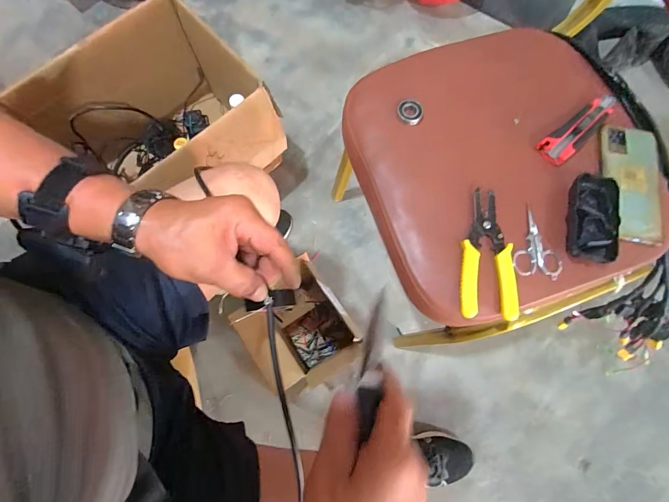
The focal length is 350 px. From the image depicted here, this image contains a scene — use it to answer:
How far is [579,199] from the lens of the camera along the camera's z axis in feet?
1.413

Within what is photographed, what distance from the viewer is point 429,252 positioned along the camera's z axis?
0.426 metres

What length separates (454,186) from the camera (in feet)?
1.461

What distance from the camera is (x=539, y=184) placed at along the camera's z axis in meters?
0.452

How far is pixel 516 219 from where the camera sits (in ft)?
1.437

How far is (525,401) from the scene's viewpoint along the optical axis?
0.792 m

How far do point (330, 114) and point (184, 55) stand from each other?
1.301 ft

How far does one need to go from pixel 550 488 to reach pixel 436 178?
2.418ft

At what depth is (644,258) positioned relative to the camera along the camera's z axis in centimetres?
42.9

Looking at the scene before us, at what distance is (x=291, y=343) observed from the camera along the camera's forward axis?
0.804 m

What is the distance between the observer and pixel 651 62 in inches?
39.38

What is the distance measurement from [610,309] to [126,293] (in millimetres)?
695

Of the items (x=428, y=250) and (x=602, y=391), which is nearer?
(x=428, y=250)

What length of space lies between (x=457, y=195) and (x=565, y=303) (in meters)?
0.214

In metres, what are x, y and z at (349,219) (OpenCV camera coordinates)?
(0.038, -0.081, 0.897)

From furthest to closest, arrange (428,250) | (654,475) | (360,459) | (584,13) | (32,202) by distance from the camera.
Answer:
1. (654,475)
2. (584,13)
3. (428,250)
4. (32,202)
5. (360,459)

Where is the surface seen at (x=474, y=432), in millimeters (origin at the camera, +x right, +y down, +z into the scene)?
(313, 403, 777)

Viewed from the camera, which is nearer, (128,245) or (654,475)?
(128,245)

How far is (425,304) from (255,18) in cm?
103.3

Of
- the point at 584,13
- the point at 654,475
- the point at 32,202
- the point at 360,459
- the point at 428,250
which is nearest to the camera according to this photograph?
the point at 360,459

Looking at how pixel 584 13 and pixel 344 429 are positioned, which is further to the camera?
pixel 584 13

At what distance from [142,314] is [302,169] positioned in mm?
616

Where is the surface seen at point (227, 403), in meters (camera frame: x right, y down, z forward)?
(-0.239, 0.342, 0.781)
